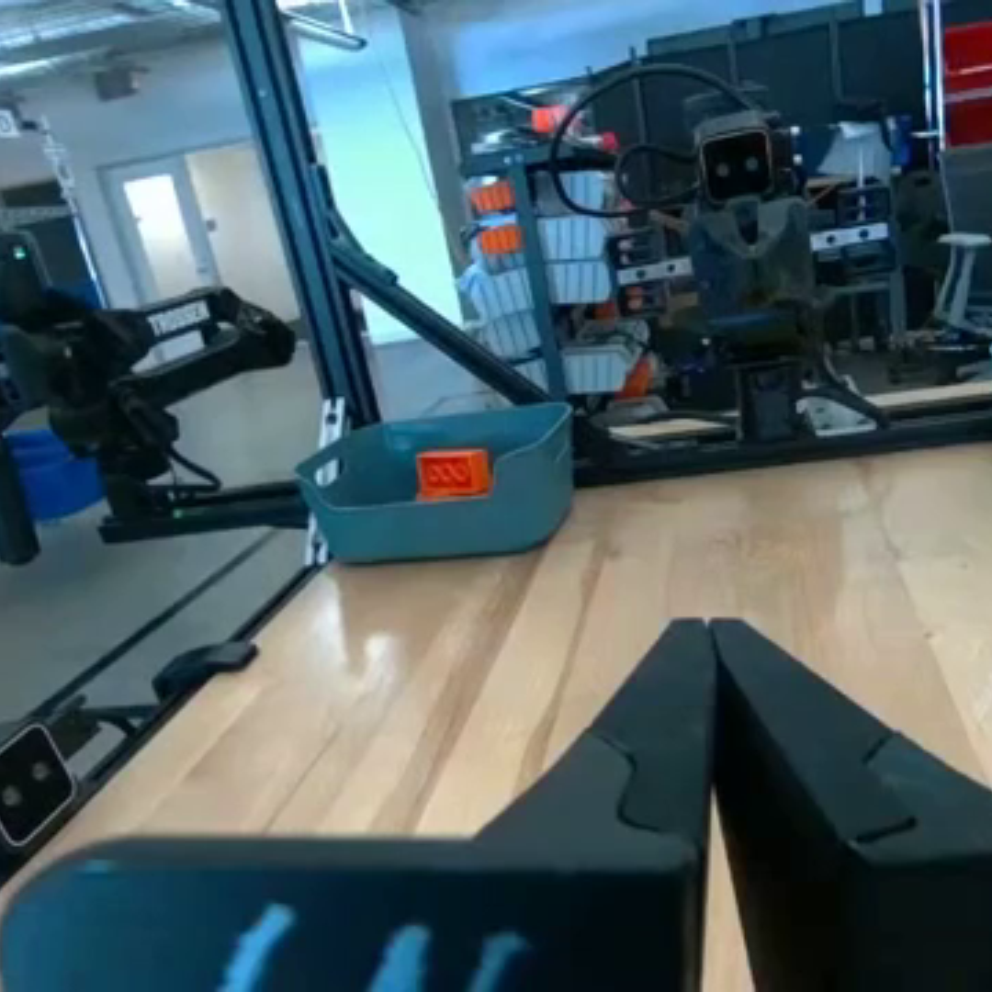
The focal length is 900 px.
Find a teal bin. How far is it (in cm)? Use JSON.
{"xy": [378, 524], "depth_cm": 63.8}
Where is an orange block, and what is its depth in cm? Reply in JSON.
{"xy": [453, 469], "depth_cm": 67.5}
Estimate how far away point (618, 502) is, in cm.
70.5
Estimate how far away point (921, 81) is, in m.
3.683
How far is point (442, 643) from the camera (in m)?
0.519
